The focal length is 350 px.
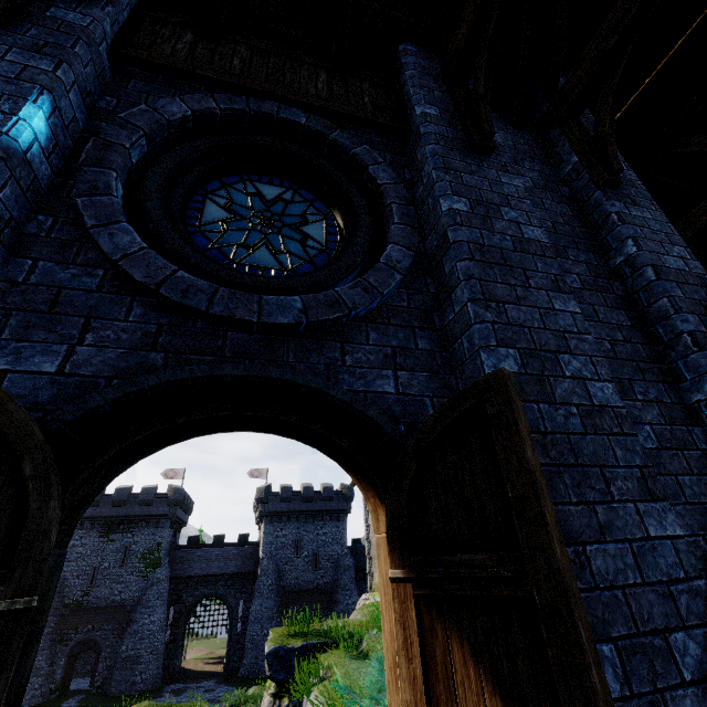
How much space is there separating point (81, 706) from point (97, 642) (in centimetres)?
527

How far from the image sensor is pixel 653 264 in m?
3.32

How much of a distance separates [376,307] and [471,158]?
6.40 ft

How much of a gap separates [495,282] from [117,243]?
2525mm

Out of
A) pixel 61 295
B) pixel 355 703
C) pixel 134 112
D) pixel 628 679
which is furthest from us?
pixel 355 703

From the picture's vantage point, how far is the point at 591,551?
1731mm

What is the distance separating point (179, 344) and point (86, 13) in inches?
119

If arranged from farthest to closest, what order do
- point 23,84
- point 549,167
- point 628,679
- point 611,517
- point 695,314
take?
1. point 549,167
2. point 695,314
3. point 23,84
4. point 611,517
5. point 628,679

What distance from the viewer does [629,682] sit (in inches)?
58.6

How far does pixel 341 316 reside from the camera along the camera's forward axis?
94.8 inches

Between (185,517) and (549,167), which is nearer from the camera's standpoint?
(549,167)

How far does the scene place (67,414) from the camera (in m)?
1.65

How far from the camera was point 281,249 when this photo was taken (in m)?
2.99

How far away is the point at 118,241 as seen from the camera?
86.7 inches

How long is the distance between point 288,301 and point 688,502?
9.96 feet

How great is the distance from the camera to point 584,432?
6.87 ft

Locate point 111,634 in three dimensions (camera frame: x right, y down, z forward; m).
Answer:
(-22.51, 26.10, 32.81)

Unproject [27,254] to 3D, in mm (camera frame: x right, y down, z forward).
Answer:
(-1962, -594, 2125)

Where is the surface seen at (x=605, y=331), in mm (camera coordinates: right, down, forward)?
(2212, -189, 3098)

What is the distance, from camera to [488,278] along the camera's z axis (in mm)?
2564

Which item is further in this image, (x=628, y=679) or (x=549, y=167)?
(x=549, y=167)

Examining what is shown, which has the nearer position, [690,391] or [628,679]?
[628,679]

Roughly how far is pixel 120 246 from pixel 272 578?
144 feet
